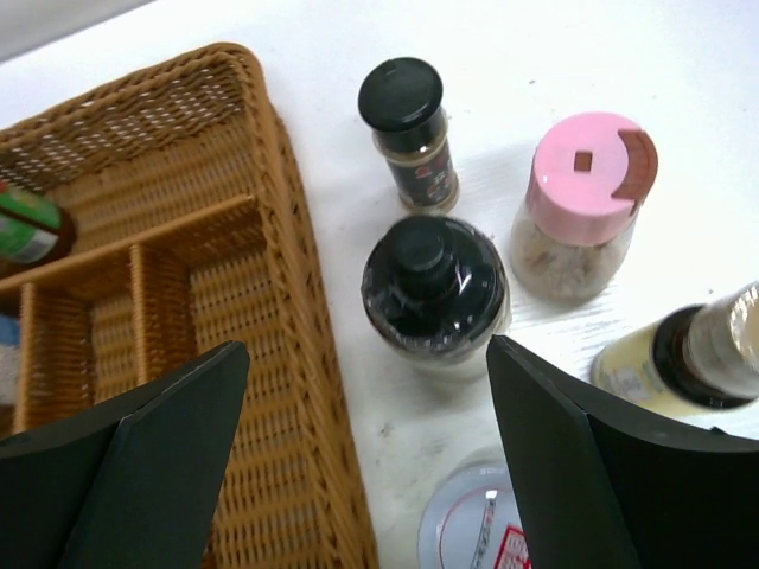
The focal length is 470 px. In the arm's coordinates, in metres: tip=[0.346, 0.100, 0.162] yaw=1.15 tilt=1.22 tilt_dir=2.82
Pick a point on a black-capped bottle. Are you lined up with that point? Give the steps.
Black-capped bottle: pixel (433, 291)
Going straight down, the gripper lands at: (437, 395)
Error right in the picture: about 0.019 m
Error up in the picture: about 0.024 m
Picture right, in the arm's axes = (cos(yaw), sin(yaw)) = (cos(1.15), sin(1.15)) = (0.408, 0.913)
Picture up, in the arm's axes = (-sin(yaw), cos(yaw)) = (-0.913, 0.408)
Move = error right * picture right + error up * picture up = 0.019 * (0.408, 0.913) + 0.024 * (-0.913, 0.408) = (-0.014, 0.027) m
Goal = tip + move = (0.346, 0.100) + (-0.014, 0.027) = (0.332, 0.127) m
Length of the move = sqrt((-0.014)^2 + 0.027^2) = 0.030 m
Lined up (within 0.02 m)? 0.030 >= 0.02, so no
